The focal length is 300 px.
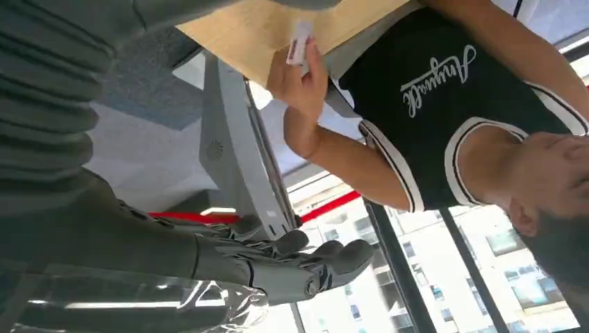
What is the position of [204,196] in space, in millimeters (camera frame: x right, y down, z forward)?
(-968, 301, 3218)

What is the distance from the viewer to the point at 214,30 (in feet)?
1.47

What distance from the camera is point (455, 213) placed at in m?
3.10

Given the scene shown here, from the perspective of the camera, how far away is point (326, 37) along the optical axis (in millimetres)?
550

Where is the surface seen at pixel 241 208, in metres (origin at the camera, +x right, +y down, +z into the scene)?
(-0.222, 0.166, 1.249)

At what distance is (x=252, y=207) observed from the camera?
1226 mm

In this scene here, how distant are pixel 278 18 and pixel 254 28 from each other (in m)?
0.04

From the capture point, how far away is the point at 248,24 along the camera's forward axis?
46.2 centimetres

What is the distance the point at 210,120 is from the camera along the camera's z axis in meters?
1.38

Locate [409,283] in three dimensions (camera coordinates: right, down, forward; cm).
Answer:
(118.5, 119.0, 309.4)

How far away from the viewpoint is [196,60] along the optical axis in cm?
143.3

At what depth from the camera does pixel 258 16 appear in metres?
0.46

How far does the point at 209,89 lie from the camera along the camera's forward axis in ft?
4.66
